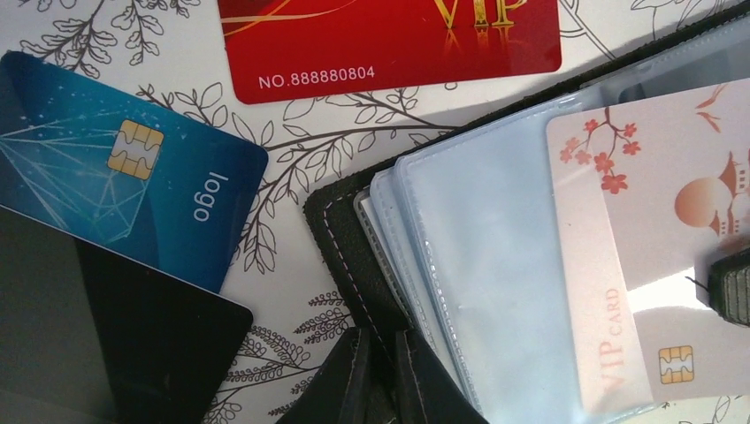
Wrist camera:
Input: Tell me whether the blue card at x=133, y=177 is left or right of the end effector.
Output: Left.
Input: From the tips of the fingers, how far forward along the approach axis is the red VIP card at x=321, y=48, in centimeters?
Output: 2.4 cm.
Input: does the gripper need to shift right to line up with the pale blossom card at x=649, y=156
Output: Yes.
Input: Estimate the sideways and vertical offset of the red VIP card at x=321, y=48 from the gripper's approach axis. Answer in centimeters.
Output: 1.5 cm to the left and 6.8 cm up.
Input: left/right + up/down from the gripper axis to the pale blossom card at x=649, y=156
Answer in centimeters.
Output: 6.5 cm to the right and 4.4 cm up.
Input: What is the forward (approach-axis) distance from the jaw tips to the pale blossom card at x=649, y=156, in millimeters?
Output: 19 mm.
